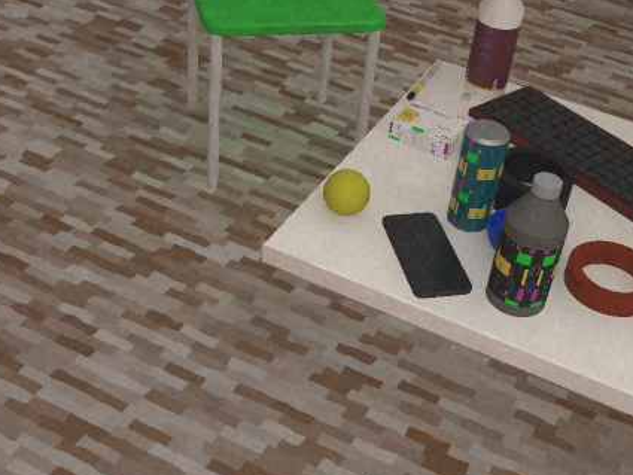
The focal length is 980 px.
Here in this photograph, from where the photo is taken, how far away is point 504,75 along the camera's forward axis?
1418 millimetres

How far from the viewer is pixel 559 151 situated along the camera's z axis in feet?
4.309

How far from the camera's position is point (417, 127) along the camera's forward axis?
130.9cm

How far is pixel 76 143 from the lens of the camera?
2590mm

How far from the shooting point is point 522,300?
1.060m

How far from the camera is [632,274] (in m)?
1.146

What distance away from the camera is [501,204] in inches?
47.73

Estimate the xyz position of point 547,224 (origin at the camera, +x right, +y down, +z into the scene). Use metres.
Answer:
(0.238, -0.014, 1.004)

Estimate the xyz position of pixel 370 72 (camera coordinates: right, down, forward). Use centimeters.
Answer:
(13.1, -40.4, 237.7)

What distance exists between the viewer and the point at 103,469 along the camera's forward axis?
1805mm

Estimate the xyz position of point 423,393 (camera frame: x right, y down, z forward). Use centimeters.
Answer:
(22.0, 31.9, 201.3)

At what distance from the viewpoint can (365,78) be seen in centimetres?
239.0
